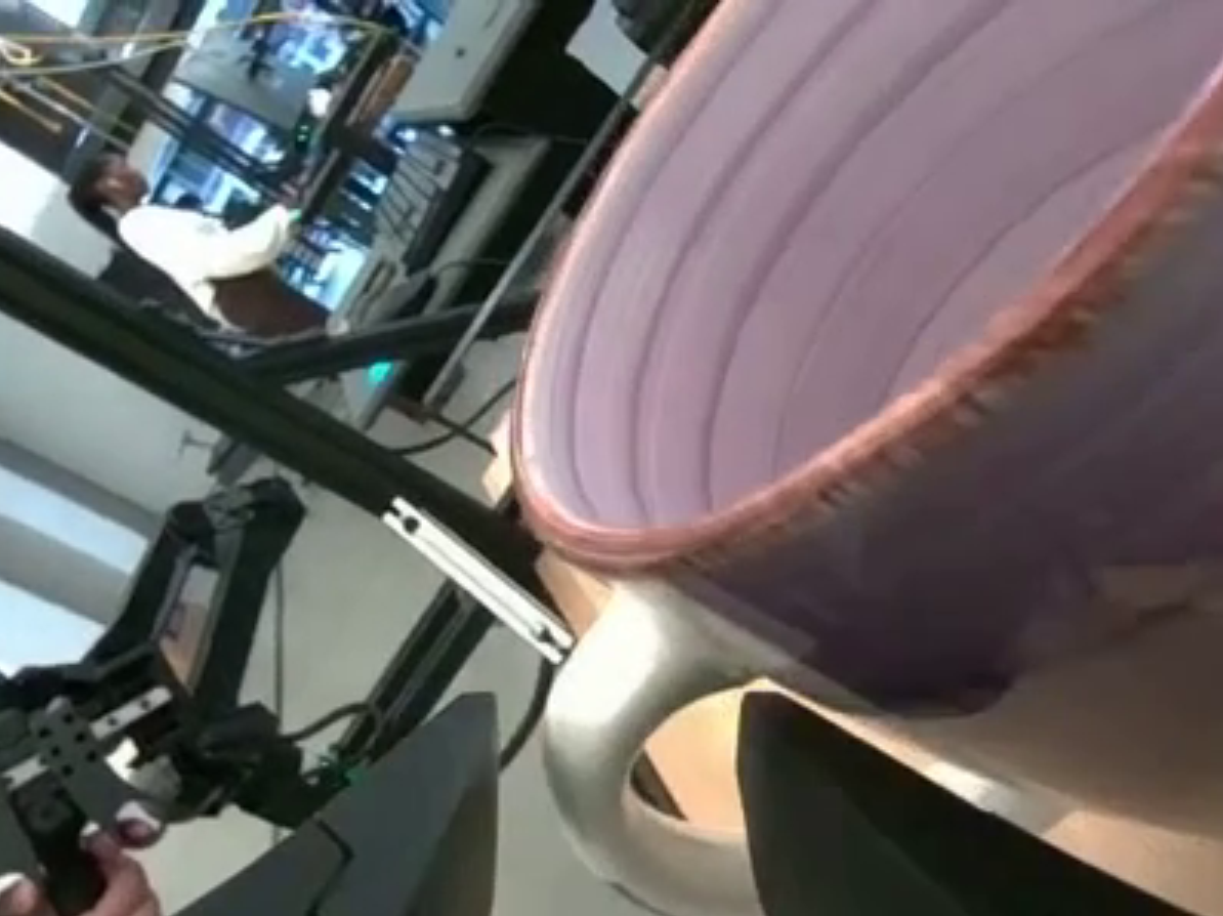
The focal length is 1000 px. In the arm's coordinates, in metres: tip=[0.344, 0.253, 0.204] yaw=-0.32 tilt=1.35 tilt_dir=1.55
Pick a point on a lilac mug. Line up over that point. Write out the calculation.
Lilac mug: pixel (1021, 419)
Going straight down, the gripper lands at: (637, 728)
Offset right in the picture ≈ 0.054 m
Offset up in the picture ≈ -0.019 m (measured parallel to the ground, though from here the point appears above the landing spot)
Picture right, in the arm's axes = (cos(yaw), sin(yaw)) = (cos(-0.32), sin(-0.32)) = (0.949, -0.315)
Picture up, in the arm's axes = (-sin(yaw), cos(yaw)) = (0.315, 0.949)
Move = offset right · picture right + offset up · picture up = 0.054 · (0.949, -0.315) + (-0.019) · (0.315, 0.949) = (0.045, -0.035) m
Goal = tip + move = (0.344, 0.253) + (0.045, -0.035) = (0.389, 0.218) m
Length of the move = √(0.045² + (-0.035)²) = 0.057 m
Lined up before the move (within 0.02 m)? 0.057 ≥ 0.02, so no
